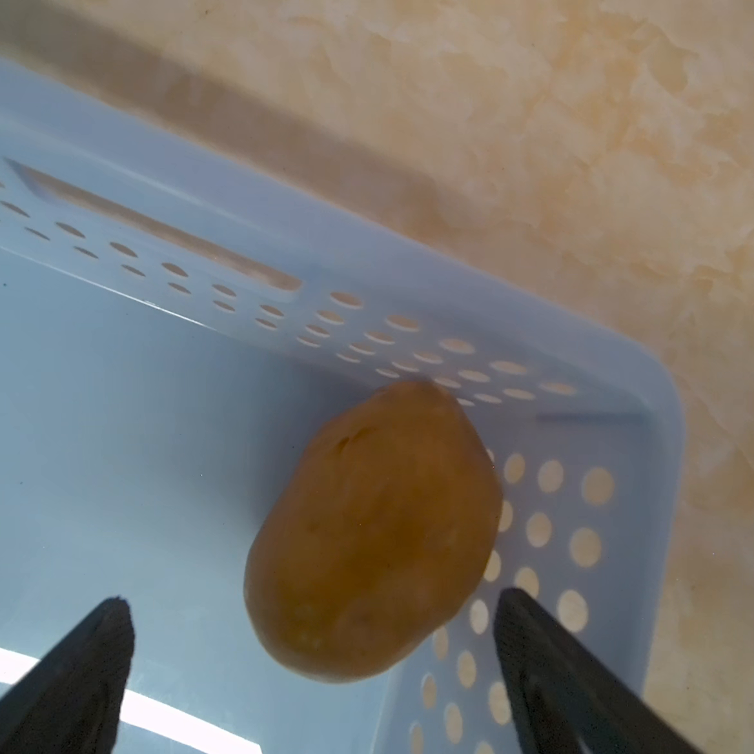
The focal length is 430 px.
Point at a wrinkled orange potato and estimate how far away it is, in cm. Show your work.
Position in the image: (375, 539)
Edges: (288, 484), (473, 589)
Size in the image = sqrt((473 - 288)^2 + (589 - 484)^2) = 213 px
Actual size ≈ 6.0 cm
Depth = focal length * actual size / size in the image = 430 * 6.0 / 213 = 12.1 cm
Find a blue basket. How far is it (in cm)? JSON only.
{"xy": [0, 439], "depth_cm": 14.3}
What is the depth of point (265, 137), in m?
0.17
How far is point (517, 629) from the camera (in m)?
0.09
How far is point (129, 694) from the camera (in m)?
0.14
